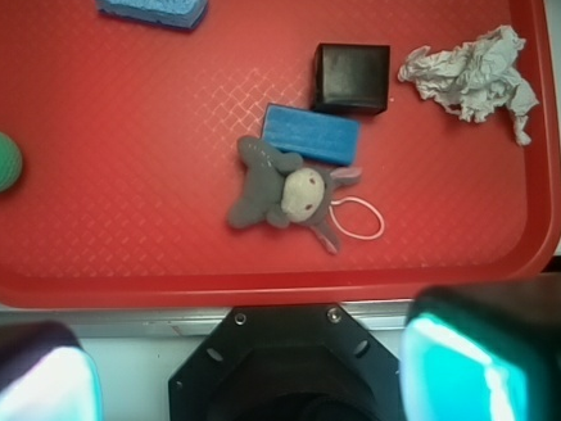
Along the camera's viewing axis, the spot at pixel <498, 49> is 25.2 cm out.
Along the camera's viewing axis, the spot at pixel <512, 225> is 28.7 cm out.
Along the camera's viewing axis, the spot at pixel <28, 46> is 26.6 cm out.
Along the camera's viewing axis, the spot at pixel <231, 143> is 27.3 cm out.
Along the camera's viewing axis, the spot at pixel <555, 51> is 29.8 cm out.
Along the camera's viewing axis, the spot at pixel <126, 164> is 26.9 cm out.
